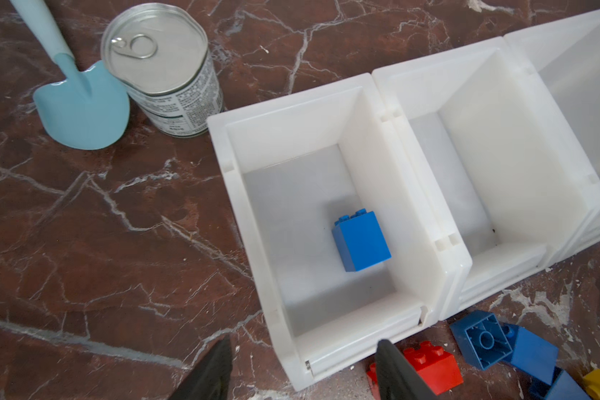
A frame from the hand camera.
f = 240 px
If the image were flipped left-to-right, on which side of the tin can at pixel (154, 47) would the blue lego at pixel (363, 250) be, right or left? Answer: left
If the gripper needs to reach the tin can at pixel (154, 47), does it go left or right from the camera's viewpoint? Answer: left
Suppose the blue brick at pixel (534, 354) moved straight down the image without any sideways drift. Would it end up in the left half of the frame? Answer: no
